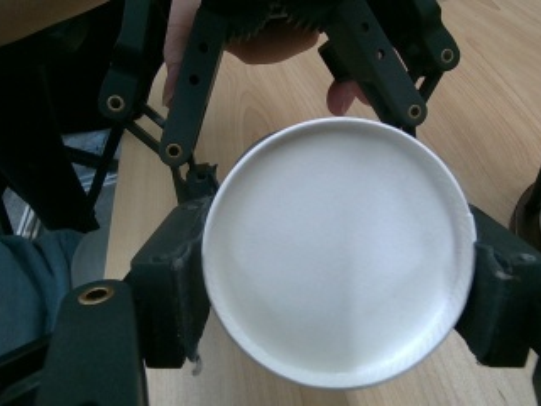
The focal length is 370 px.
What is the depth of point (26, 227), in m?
1.04
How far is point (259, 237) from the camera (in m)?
0.08
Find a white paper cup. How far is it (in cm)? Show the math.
Location: (338, 235)
Opposite edges: (203, 253), (472, 253)
Apparent size = 472 - 203 = 269 px
True size ≈ 5.6 cm
Distance = focal length × true size / apparent size = 370 × 5.6 / 269 = 7.7 cm
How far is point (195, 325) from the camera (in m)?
0.08
